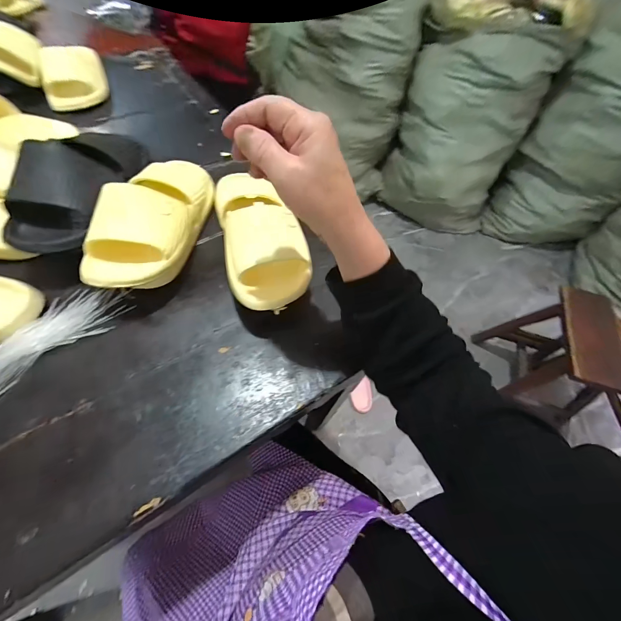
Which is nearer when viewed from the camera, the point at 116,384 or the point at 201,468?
the point at 201,468

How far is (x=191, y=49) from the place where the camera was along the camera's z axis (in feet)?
3.605

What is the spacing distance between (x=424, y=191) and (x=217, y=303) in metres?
1.634

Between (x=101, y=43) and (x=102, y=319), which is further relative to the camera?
(x=101, y=43)

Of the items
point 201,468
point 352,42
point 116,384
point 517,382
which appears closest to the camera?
point 201,468

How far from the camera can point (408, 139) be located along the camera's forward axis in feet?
5.369

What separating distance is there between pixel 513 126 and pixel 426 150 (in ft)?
1.218

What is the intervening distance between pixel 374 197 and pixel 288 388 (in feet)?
6.278

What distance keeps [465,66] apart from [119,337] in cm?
166.6

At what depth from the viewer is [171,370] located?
34.7 centimetres

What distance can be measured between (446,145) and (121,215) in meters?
1.618

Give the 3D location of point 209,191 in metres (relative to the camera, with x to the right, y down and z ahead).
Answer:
(-0.160, -0.189, 0.483)

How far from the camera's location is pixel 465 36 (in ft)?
4.362

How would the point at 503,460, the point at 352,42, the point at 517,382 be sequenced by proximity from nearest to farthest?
the point at 503,460 → the point at 352,42 → the point at 517,382

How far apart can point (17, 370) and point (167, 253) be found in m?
0.202

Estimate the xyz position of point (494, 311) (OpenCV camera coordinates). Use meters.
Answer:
(1.032, 0.006, 1.704)

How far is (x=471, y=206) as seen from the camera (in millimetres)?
1800

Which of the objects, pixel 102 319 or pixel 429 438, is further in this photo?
pixel 102 319

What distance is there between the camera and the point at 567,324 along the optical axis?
0.978m

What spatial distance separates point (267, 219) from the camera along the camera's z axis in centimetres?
36.3

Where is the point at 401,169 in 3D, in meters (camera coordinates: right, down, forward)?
(0.530, -0.820, 1.768)

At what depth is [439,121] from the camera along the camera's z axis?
4.845 ft

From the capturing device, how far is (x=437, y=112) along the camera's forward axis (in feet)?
4.829
